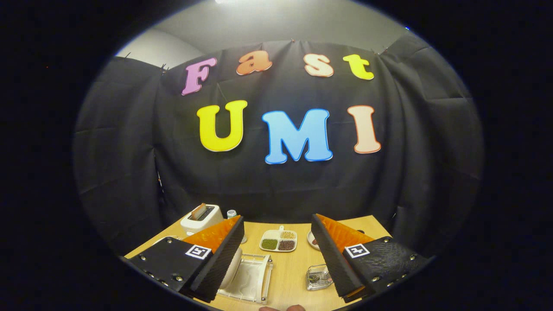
What's the range from the camera to the surface at [281, 210]? Answer in centimeters.
68.4 centimetres
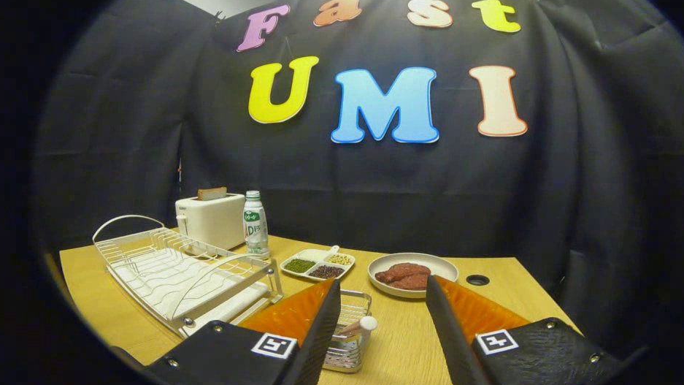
What's the range from the camera to the tabletop at [407, 359]? Answer in centimeters.
21.7 centimetres
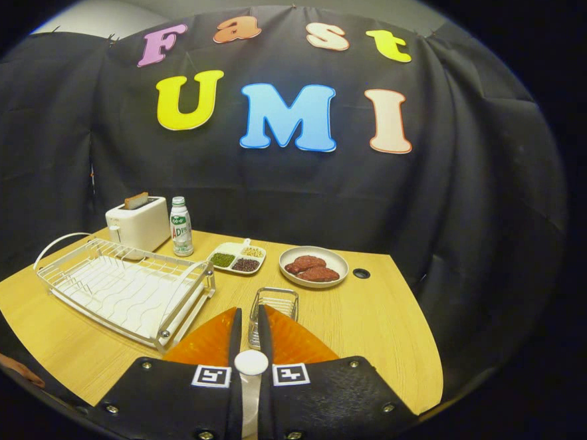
What's the range from the camera to the white toaster at [139, 222]? Answer in centimeters.
45.4 centimetres
